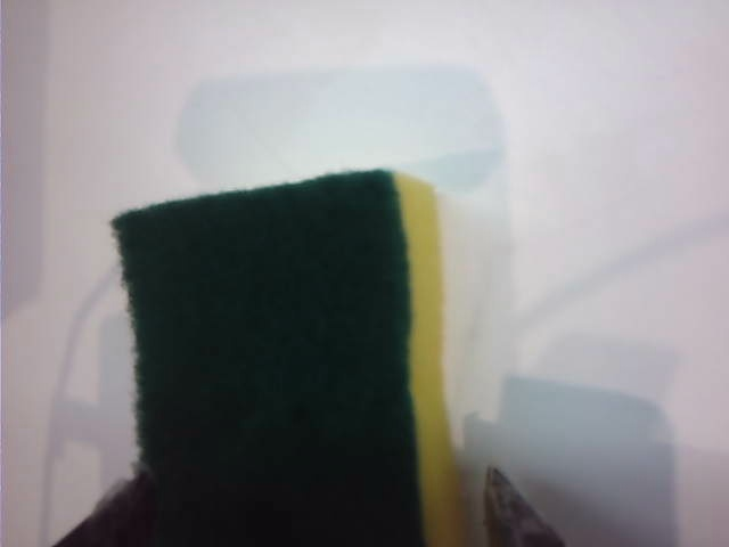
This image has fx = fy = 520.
- What depth would a depth sensor at the camera report for the sponge seen at (272, 365)?
- 0.115 m.
- what depth is the point at (568, 410) at
- 0.114 m.
- Depth of the point at (346, 424) from the viewer?
- 0.112 m.
- Please tell me the depth of the point at (478, 79) as seen from the camera.
- 0.122 m.
- Work out how far the point at (248, 440) is from the camera's viewpoint.
- 0.119 m.
- The point at (204, 170) or the point at (589, 516), which one's closer?
- The point at (589, 516).
- Find the distance between the point at (97, 206) and the camera.
- 0.172 m.
